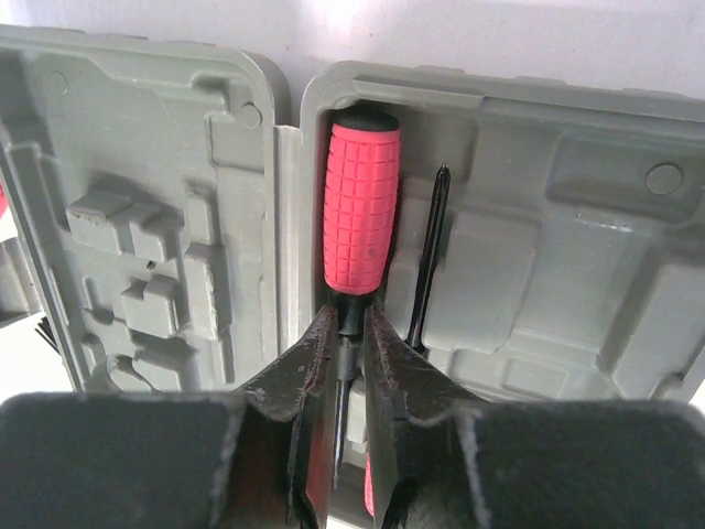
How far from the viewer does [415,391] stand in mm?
77

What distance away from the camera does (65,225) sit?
0.196 m

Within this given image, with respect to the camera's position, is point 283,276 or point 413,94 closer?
point 413,94

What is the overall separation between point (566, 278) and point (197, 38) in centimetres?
14.2

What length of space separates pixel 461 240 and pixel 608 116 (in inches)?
1.92

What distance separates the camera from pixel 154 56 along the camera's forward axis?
134 millimetres

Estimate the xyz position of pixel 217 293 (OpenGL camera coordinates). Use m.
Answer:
(-0.057, -0.012, -0.178)

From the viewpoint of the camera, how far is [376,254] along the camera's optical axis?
136mm

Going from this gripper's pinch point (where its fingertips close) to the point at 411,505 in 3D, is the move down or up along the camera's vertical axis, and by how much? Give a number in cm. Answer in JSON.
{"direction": "down", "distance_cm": 1.7}

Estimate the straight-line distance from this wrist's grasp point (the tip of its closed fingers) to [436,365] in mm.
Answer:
41

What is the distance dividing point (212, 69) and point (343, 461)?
6.89 inches

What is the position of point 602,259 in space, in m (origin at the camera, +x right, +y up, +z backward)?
(0.072, 0.001, -0.125)

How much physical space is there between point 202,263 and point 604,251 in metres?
0.141

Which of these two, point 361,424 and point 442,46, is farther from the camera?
point 361,424

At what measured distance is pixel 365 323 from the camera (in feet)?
0.440

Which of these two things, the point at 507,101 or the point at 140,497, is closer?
the point at 140,497

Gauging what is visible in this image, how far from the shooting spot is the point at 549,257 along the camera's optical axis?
0.130 m

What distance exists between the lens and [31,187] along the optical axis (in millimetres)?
183

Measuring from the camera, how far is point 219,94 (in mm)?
146

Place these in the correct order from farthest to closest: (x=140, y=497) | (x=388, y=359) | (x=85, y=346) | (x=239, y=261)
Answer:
(x=85, y=346)
(x=239, y=261)
(x=388, y=359)
(x=140, y=497)

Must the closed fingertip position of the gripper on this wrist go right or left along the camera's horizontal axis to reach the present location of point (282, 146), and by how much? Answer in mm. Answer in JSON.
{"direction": "left", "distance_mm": 20}

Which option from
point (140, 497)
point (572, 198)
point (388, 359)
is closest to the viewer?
point (140, 497)

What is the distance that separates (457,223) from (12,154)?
0.179m

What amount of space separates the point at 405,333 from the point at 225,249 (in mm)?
80

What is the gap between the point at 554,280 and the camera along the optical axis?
0.133 m

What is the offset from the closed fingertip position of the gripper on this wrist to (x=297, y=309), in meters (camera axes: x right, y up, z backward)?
(-0.019, 0.001, -0.007)

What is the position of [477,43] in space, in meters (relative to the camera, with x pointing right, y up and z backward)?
(0.034, 0.062, -0.119)
